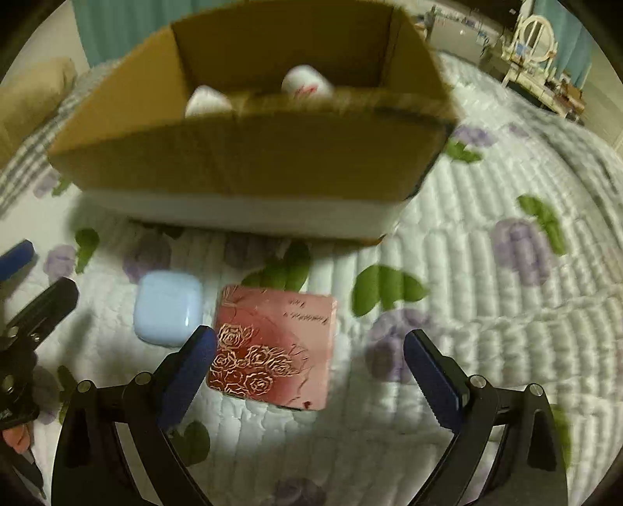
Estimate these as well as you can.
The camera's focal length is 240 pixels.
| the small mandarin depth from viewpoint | No small mandarin visible |
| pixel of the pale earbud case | (168, 307) |
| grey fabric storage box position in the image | No grey fabric storage box in view |
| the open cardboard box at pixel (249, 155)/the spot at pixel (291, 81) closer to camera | The open cardboard box at pixel (249, 155) |
